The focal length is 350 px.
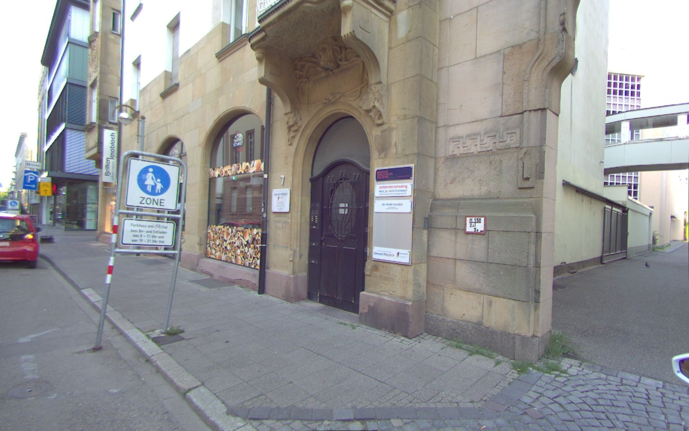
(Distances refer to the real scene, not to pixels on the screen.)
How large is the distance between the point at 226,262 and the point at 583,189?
35.2 ft

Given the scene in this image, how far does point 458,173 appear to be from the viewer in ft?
14.2

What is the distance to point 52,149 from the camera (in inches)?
1259

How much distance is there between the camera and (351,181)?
552cm

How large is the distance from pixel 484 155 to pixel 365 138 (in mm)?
1632

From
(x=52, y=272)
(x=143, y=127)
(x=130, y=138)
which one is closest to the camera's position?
(x=52, y=272)

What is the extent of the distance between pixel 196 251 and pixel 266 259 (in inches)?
132

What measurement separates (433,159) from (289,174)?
265 centimetres

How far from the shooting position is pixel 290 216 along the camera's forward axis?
20.3ft

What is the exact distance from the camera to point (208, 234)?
8.96m

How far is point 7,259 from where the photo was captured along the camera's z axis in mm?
9823

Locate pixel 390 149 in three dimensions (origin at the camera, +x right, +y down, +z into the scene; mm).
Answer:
(557, -852, 4586)

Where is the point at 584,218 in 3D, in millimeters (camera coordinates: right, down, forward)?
(7619, 20, 11322)

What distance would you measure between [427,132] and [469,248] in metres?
1.51

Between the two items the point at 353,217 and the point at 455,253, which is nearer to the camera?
the point at 455,253

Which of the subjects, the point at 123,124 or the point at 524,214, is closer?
the point at 524,214

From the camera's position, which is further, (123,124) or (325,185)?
(123,124)

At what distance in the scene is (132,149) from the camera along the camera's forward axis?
13524 mm

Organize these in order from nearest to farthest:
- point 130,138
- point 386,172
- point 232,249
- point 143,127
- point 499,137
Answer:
point 499,137, point 386,172, point 232,249, point 143,127, point 130,138

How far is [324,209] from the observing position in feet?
19.6

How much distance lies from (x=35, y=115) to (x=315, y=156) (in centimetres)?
6822

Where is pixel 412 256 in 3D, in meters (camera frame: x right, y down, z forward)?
(0.80, 0.45, 4.37)

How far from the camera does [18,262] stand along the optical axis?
411 inches
